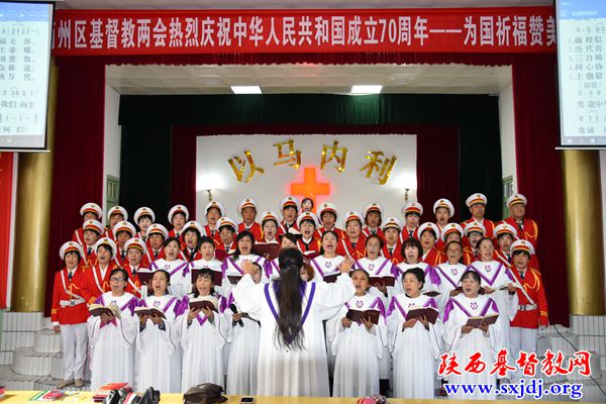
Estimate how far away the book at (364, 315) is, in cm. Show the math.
Edge pixels: (346, 314), (379, 317)
True size ≈ 28.0 cm
Apparent size = √((379 - 346)² + (317 - 314)²) = 33 px
Focal length ≈ 560 px
Depth = focal length · true size / apparent size = 560 · 28.0 / 33 = 475.2 cm
